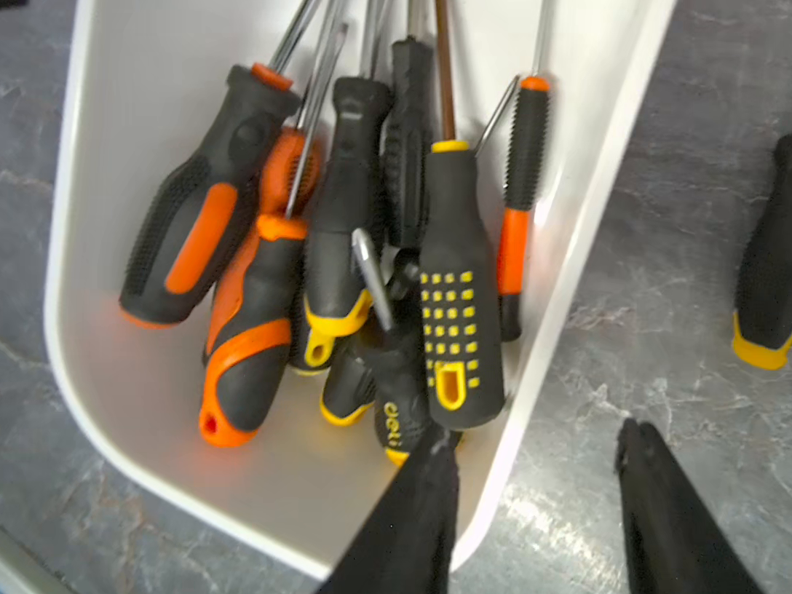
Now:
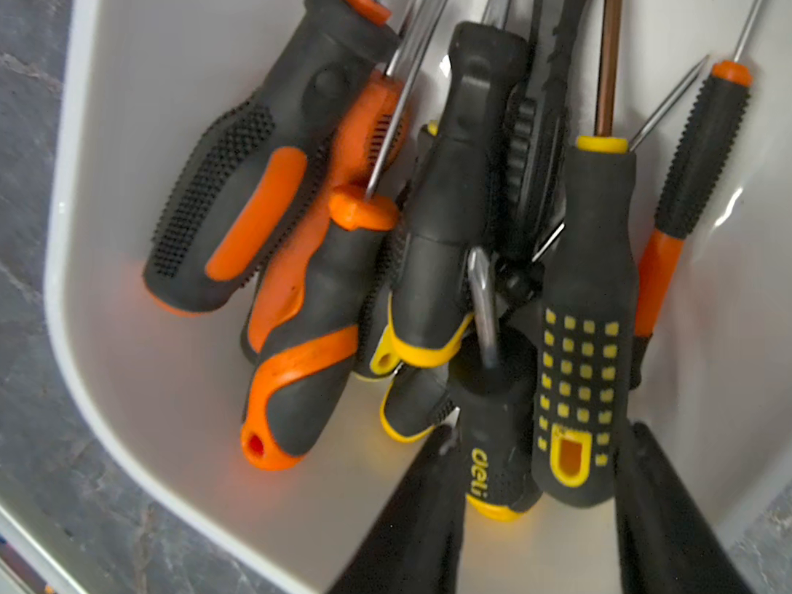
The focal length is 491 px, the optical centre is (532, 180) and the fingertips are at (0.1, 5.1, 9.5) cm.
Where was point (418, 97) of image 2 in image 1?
[321, 141]
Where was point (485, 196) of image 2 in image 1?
[369, 197]
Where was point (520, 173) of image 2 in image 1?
[396, 180]
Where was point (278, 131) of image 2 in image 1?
[213, 172]
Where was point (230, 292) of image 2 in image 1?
[189, 307]
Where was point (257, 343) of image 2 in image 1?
[210, 345]
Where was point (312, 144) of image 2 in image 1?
[240, 181]
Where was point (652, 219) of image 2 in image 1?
[502, 202]
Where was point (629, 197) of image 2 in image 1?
[474, 183]
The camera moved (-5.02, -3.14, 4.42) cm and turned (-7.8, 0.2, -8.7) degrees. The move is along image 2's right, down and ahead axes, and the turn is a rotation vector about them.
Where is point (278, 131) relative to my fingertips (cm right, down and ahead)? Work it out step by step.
In image 1: (213, 172)
Lens distortion: small
With the camera's turn undone = (213, 172) rotated by (7.8, -0.2, 8.7) degrees = (215, 55)
Disparity in y = 55 − 131 = -76 px
Pixels from centre = 55 − 180 = -125 px
Depth = (focal length × move down − pixels from centre × move ahead) / disparity = (491 × (-3.14) − (-125) × 4.42) / (-76) = (-1541.74 − (-552.5)) / (-76) = -989.24 / (-76) = 13.0 cm
Right of the camera = (x − centre x) × depth / focal length = (278 − 532) × 13.0 / 491 = -6.7 cm
Down from the camera = (y − centre y) × depth / focal length = (131 − 180) × 13.0 / 491 = -1.3 cm
From the fingertips = (right, down, depth) − fingertips = (-6.7, -1.3, 13.0) − (0.1, 5.1, 9.5) = (-6.8, -6.4, 3.5) cm
Would closing now pinch that exact spot? no
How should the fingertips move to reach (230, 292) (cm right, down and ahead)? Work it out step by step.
In image 1: (189, 307)
Lens distortion: small
With the camera's turn undone = (189, 307) rotated by (7.8, -0.2, 8.7) degrees = (183, 186)
Disparity in y = 186 − 292 = -106 px
Pixels from centre = 186 − 180 = 6 px
Depth = (focal length × move down − pixels from centre × move ahead) / disparity = (491 × (-3.14) − 6 × 4.42) / (-106) = (-1541.74 − 26.52) / (-106) = -1568.26 / (-106) = 14.8 cm
Right of the camera ≈ -9.1 cm
Down from the camera ≈ 3.2 cm
From the fingertips = (right, down, depth) − fingertips = (-9.1, 3.2, 14.8) − (0.1, 5.1, 9.5) = (-9.2, -1.9, 5.3) cm
Would closing now pinch that exact spot? no
